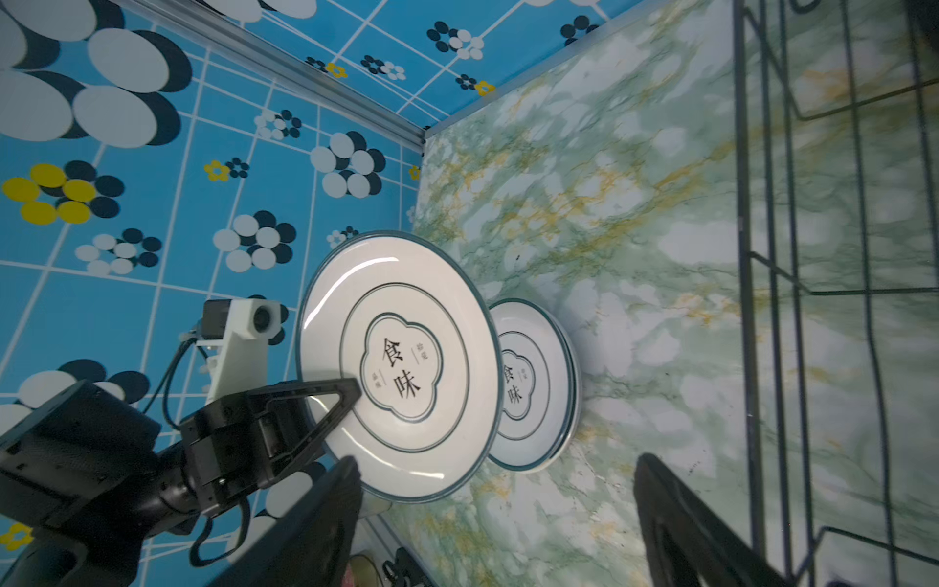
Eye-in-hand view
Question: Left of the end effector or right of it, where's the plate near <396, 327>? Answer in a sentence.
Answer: That's left.

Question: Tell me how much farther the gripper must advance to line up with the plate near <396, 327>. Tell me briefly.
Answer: 13.9 centimeters in the pointing direction.

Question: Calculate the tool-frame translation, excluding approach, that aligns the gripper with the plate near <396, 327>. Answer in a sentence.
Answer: Shift 6.8 centimeters to the left and 4.2 centimeters down.

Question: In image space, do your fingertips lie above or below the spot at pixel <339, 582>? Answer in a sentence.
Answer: The fingertips appear above the spot at pixel <339, 582> in the image.

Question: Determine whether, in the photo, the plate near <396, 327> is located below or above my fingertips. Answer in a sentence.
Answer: The plate near <396, 327> appears above the fingertips in the photo.

